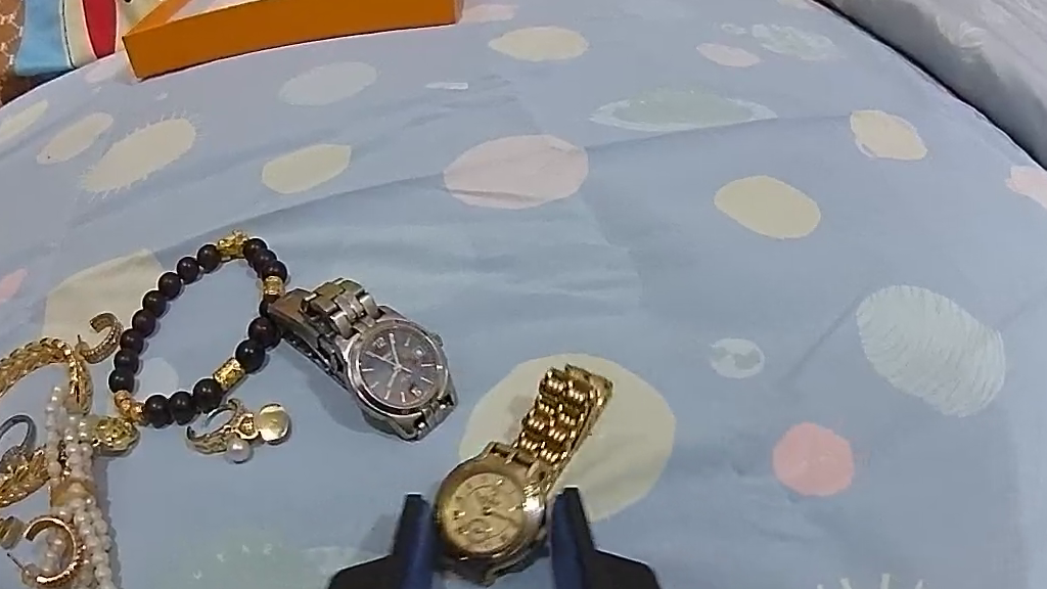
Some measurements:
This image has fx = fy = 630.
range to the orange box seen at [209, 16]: 30 centimeters
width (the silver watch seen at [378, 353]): 2 centimeters
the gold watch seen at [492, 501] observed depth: 12 centimeters
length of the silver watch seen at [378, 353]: 4 centimeters
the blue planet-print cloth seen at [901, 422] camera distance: 13 centimeters
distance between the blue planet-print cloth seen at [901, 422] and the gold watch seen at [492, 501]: 10 centimeters
